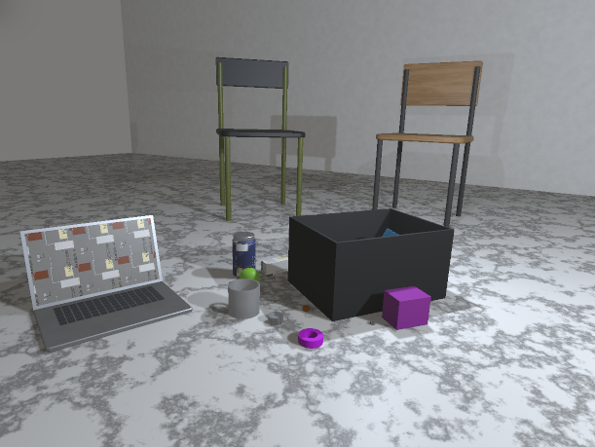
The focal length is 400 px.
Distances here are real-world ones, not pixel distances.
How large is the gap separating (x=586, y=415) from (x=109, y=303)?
1.13 metres

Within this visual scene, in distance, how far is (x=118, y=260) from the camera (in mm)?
1192

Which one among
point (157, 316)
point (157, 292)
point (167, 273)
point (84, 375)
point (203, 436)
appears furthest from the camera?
point (167, 273)

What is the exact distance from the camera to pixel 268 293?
122.9 cm

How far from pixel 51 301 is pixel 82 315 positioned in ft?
0.39

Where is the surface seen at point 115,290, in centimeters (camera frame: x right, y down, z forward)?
(-54.1, 20.1, 118.5)

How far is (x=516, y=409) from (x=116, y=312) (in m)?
0.95

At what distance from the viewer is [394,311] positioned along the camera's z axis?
1.03 m

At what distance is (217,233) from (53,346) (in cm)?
100.4

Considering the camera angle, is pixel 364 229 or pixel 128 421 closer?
pixel 128 421

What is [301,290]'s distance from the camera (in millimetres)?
1236

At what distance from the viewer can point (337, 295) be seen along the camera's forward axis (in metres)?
1.05

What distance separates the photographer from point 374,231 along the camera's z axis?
142.3 centimetres

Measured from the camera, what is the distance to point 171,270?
139.4 centimetres

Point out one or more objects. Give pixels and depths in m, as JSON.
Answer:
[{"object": "laptop", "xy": [96, 279], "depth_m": 1.155}, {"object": "mug", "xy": [243, 300], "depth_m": 1.055}, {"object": "jar", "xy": [243, 251], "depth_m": 1.309}, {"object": "box", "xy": [406, 308], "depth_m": 1.026}]

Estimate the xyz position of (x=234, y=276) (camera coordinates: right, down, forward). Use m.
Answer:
(-0.215, 0.180, 1.358)

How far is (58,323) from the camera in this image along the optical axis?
39.14 inches

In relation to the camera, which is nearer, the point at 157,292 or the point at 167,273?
the point at 157,292
